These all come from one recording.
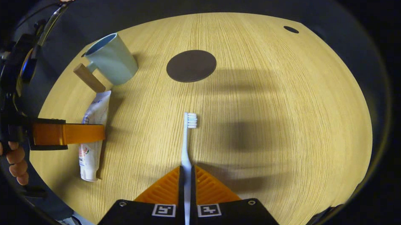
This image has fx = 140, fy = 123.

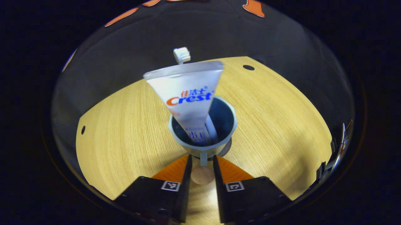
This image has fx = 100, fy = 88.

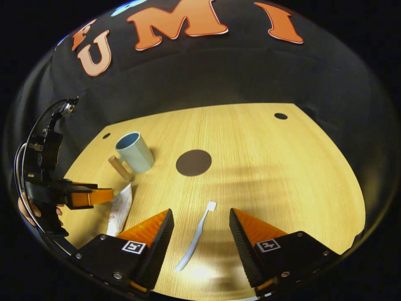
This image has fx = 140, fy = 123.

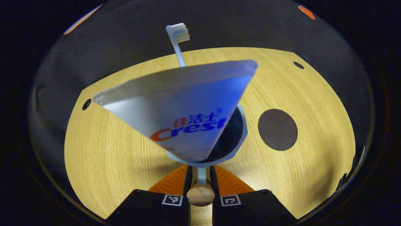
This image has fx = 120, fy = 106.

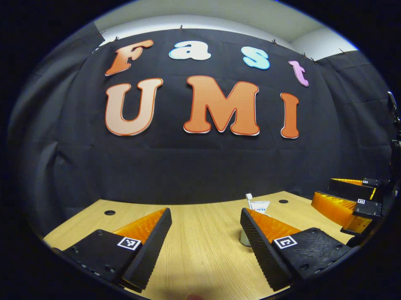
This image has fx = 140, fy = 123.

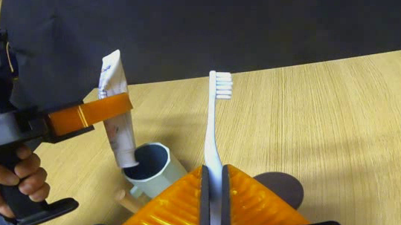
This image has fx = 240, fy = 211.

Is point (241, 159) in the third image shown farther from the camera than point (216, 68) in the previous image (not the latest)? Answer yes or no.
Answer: No.
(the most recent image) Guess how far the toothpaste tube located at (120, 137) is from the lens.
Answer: 29.4cm.
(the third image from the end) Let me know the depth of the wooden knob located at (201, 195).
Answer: 6.4cm.
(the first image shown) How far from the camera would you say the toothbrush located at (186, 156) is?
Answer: 14.2cm.
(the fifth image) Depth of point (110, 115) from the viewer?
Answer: 45.9cm.
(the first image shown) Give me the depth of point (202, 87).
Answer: 18.8cm.
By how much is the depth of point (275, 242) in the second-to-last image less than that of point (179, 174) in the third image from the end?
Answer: 3.8cm.
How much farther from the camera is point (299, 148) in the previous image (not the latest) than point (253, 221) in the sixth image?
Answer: 49.3cm.
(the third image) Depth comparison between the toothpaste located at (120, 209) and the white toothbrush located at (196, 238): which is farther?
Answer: The toothpaste.
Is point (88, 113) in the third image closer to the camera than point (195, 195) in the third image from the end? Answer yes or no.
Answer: No.
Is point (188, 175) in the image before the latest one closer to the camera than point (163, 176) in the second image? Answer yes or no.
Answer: No.
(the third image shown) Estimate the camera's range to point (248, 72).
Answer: 37.5cm.
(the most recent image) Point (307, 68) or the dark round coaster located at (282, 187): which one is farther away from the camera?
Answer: Point (307, 68).
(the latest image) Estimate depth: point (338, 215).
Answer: 26.5cm.
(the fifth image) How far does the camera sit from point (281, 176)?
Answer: 56.8cm.
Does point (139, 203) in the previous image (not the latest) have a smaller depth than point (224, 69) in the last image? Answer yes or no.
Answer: Yes.
